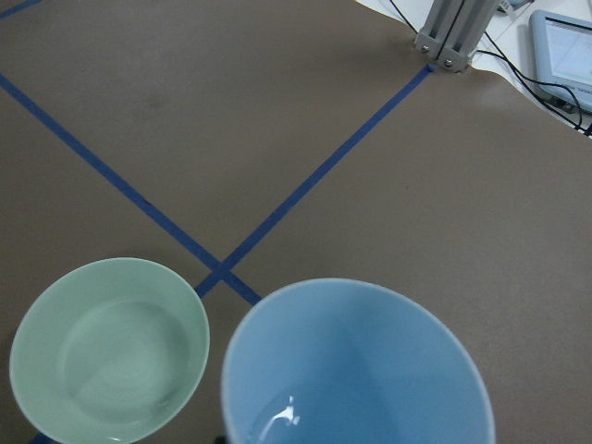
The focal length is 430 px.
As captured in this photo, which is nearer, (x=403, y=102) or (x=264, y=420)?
(x=264, y=420)

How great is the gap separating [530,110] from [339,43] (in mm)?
238

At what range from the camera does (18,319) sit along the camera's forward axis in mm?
314

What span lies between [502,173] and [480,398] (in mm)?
340

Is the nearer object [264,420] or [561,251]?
[264,420]

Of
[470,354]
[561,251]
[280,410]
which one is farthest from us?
[561,251]

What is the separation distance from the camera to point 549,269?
15.30 inches

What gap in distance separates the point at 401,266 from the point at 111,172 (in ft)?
0.903

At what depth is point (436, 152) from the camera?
44.6cm

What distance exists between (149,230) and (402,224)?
0.743 ft

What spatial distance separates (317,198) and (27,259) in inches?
9.75

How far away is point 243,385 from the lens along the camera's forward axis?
0.167 meters

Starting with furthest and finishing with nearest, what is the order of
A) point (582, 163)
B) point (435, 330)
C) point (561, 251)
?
1. point (582, 163)
2. point (561, 251)
3. point (435, 330)

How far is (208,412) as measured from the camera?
0.969 ft

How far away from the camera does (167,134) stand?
0.419 metres

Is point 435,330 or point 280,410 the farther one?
point 280,410

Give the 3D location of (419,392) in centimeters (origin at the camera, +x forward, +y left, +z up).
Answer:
(17.0, -4.9, -6.9)

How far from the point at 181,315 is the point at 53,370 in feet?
0.295

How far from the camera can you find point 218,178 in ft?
1.310

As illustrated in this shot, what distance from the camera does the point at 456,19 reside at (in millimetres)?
472

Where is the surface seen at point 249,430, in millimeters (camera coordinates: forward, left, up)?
(178, 20, -88)

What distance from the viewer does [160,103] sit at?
0.440m

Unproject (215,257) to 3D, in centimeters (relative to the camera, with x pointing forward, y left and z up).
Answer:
(35.8, 6.8, -3.1)
